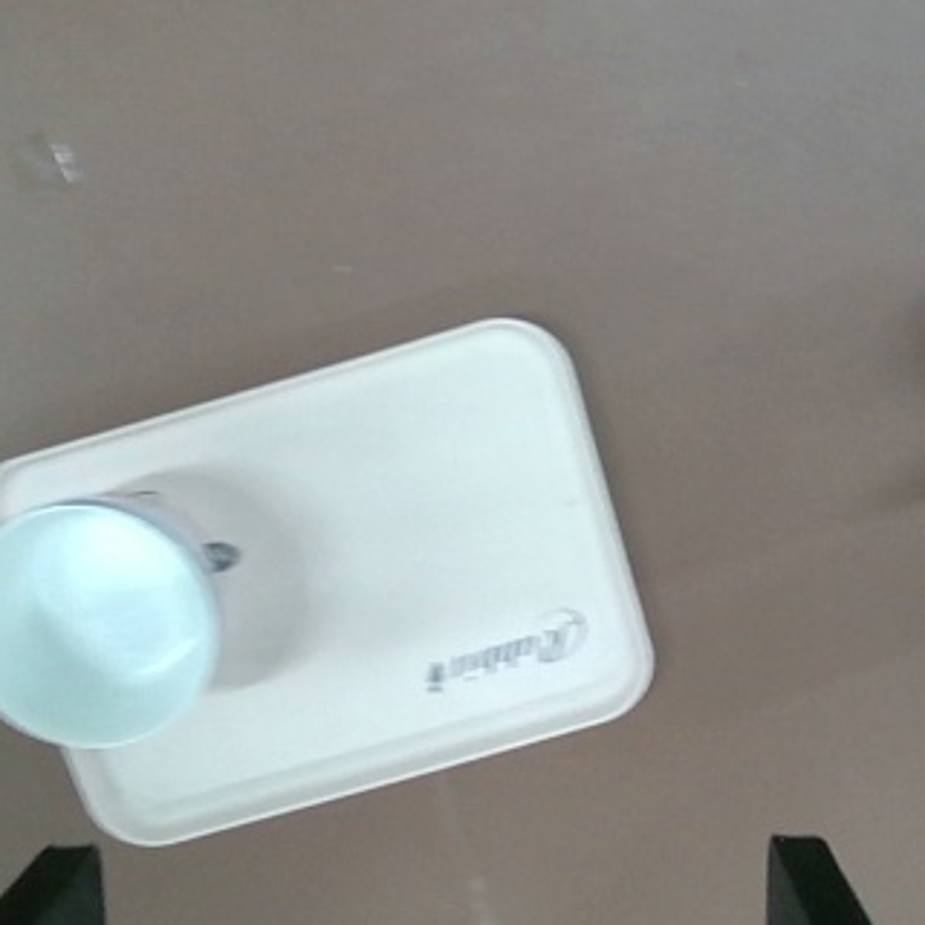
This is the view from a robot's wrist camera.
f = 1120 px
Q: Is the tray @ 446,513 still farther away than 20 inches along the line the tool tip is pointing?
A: no
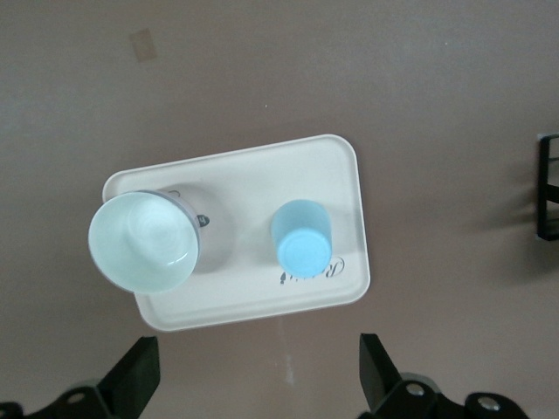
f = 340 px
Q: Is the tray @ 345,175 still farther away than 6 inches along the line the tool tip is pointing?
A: yes
